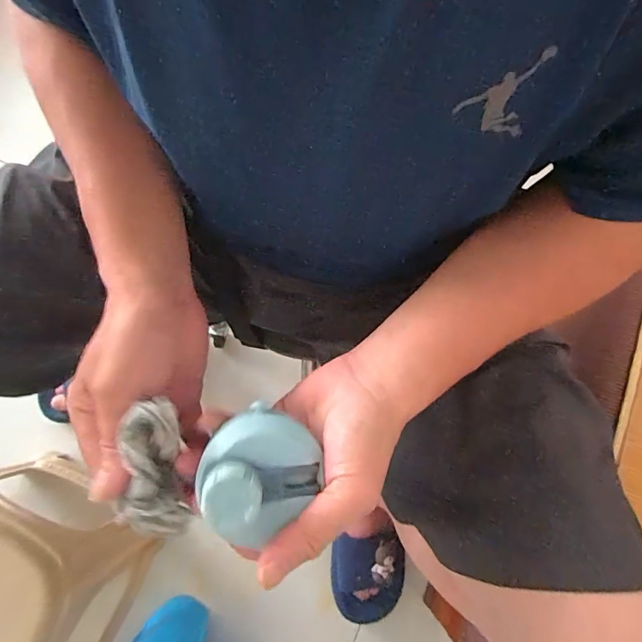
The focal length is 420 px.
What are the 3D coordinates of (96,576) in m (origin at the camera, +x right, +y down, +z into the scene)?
(-0.282, 0.320, 0.524)

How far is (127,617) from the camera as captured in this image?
2.091 feet

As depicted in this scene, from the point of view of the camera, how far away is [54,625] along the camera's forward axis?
46.2 centimetres

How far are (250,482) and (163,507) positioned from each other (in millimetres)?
70

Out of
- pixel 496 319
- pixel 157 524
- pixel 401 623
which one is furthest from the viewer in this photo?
pixel 401 623

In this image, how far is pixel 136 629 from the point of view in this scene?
0.643m

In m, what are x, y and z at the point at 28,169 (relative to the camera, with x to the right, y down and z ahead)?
(-0.254, -0.132, 0.363)

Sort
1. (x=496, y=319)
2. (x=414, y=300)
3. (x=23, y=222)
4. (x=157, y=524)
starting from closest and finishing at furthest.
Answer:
(x=157, y=524)
(x=496, y=319)
(x=414, y=300)
(x=23, y=222)

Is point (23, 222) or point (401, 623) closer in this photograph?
point (23, 222)

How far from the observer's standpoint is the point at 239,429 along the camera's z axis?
0.251 meters

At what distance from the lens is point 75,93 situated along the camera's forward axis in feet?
0.925

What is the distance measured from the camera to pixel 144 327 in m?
0.269

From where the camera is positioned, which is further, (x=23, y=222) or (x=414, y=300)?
(x=23, y=222)

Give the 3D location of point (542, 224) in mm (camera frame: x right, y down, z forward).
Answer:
(143, -62, 271)

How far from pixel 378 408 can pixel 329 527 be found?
7.4 centimetres

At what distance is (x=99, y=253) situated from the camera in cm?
28.6

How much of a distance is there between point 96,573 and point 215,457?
0.432m

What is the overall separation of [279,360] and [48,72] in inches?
21.89

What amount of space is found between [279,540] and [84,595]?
43.1 cm

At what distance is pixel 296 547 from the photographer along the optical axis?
0.755ft

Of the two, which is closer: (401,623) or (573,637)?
(573,637)

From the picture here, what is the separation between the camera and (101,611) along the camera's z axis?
0.600 m

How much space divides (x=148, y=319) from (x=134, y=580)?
58.9cm
